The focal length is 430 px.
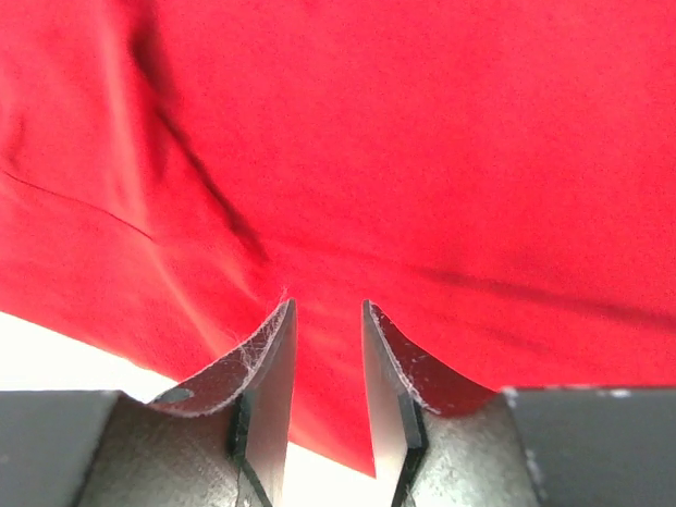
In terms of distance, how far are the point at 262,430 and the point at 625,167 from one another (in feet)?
0.632

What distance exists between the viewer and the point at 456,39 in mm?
208

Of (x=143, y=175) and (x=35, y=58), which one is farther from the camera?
(x=35, y=58)

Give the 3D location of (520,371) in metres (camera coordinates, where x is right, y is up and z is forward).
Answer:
(0.088, -0.057, 0.205)

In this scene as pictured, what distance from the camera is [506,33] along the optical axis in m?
0.201

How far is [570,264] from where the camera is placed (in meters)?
0.197

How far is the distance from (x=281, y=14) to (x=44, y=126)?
0.189 m

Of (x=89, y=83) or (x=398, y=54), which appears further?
(x=89, y=83)

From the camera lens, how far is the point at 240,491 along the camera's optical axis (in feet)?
0.213

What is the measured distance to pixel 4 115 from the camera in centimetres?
30.4

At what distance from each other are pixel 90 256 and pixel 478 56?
26.8 centimetres

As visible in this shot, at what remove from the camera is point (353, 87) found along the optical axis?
225 mm

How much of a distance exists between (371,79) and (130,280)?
0.196 metres

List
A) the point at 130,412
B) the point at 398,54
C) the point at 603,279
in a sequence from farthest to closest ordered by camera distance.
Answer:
the point at 398,54 > the point at 603,279 > the point at 130,412

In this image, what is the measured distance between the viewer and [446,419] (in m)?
0.043

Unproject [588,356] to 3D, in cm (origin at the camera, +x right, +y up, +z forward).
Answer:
(11.6, -4.7, 19.6)

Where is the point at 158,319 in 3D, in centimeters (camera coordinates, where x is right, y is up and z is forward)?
(-11.5, -4.2, 27.1)

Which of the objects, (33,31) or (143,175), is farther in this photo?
(33,31)

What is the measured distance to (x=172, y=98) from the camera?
0.258 metres

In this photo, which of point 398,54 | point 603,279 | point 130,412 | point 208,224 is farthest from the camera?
point 208,224

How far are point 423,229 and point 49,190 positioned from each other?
0.260 meters

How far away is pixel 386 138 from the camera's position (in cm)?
22.1

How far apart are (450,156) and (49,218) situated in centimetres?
27.3
